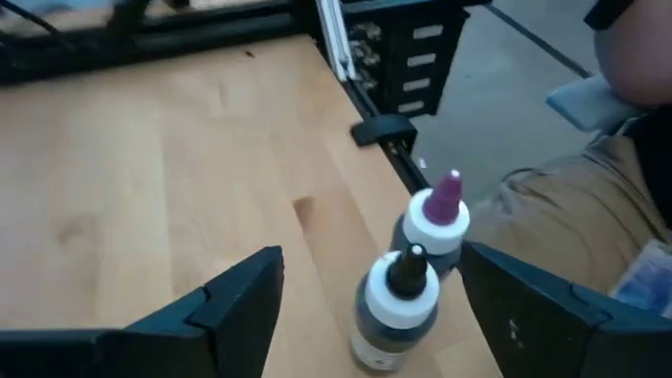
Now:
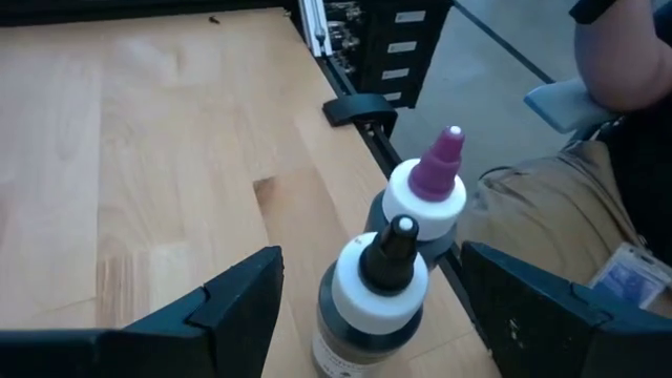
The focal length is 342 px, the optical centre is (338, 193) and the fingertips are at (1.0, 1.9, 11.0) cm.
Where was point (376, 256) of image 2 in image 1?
[397, 270]
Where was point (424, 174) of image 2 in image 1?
[434, 206]
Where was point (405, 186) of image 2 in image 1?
[420, 213]
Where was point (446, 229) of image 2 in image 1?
[454, 246]
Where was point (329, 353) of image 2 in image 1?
[365, 344]
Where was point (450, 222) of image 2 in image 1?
[457, 240]
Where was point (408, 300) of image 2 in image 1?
[424, 303]
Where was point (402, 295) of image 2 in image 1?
[419, 299]
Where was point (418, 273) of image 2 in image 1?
[430, 282]
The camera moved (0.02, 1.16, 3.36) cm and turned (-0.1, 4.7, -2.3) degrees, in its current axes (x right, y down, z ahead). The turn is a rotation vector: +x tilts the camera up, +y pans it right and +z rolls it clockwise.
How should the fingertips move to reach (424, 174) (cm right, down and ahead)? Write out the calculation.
Match in image 1: (434, 206)
Lens distortion: small
Without the rotation = (434, 206) rotated by (0.1, -4.7, 2.3) degrees = (404, 208)
Shift in y = 208 − 174 = 34 px
Pixels from centre = 208 − 193 = 15 px
Depth = (focal length × move down − pixels from centre × move ahead) / shift = (342 × 1.16 − 15 × 3.36) / 34 = (396.72 − 50.4) / 34 = 346.32 / 34 = 10.2 cm
Right of the camera = (x − centre x) × depth / focal length = (424 − 338) × 10.2 / 342 = 2.6 cm
Down from the camera = (y − centre y) × depth / focal length = (174 − 193) × 10.2 / 342 = -0.6 cm
Offset = (right, down, depth) − fingertips = (2.6, -0.6, 10.2) − (1.0, 1.9, 11.0) = (1.6, -2.5, -0.8) cm
Is that point where the fingertips would close? no
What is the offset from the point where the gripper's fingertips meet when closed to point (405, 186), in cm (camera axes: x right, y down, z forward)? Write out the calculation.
Match in image 1: (420, 213)
Lens distortion: small
Without the rotation = (420, 213) rotated by (0.1, -4.7, 2.3) degrees = (390, 215)
Shift in y = 215 − 186 = 29 px
Pixels from centre = 215 − 193 = 22 px
Depth = (focal length × move down − pixels from centre × move ahead) / shift = (342 × 1.16 − 22 × 3.36) / 29 = (396.72 − 73.92) / 29 = 322.8 / 29 = 11.1 cm
Right of the camera = (x − centre x) × depth / focal length = (405 − 338) × 11.1 / 342 = 2.2 cm
Down from the camera = (y − centre y) × depth / focal length = (186 − 193) × 11.1 / 342 = -0.2 cm
Offset = (right, down, depth) − fingertips = (2.2, -0.2, 11.1) − (1.0, 1.9, 11.0) = (1.2, -2.1, 0.1) cm
Is that point where the fingertips would close? no
